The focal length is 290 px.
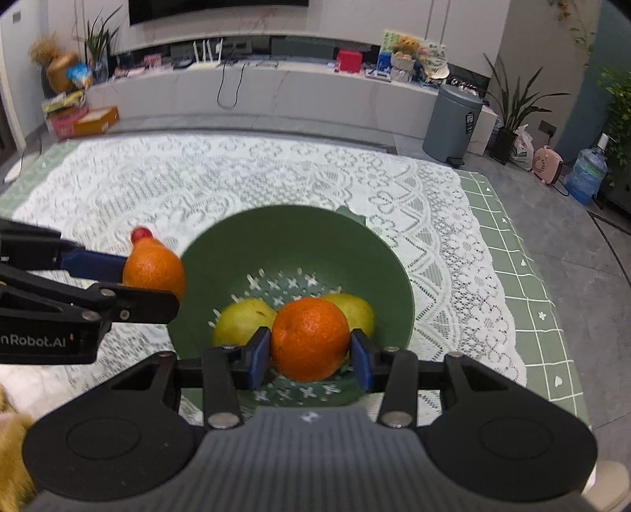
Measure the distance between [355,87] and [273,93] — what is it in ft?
1.531

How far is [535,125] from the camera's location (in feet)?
4.997

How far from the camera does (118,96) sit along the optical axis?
1488mm

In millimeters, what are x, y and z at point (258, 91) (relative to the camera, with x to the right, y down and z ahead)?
(-300, -1007, 1486)

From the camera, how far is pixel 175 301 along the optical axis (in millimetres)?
147

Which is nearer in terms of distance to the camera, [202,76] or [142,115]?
[202,76]

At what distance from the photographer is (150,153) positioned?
0.506m

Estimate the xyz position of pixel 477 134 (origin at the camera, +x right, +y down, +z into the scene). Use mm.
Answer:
(1013, -793, 1466)

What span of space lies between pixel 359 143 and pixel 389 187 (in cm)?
112.6

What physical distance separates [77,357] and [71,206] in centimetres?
48.9

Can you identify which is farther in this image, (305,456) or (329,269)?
(329,269)

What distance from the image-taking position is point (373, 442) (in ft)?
0.158

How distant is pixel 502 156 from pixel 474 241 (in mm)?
1673

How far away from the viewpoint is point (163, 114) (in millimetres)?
1610

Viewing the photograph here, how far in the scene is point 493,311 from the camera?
1.054 ft

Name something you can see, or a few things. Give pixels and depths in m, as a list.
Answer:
- grey bin [453, 120]: 1.252 m

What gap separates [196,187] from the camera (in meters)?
0.434
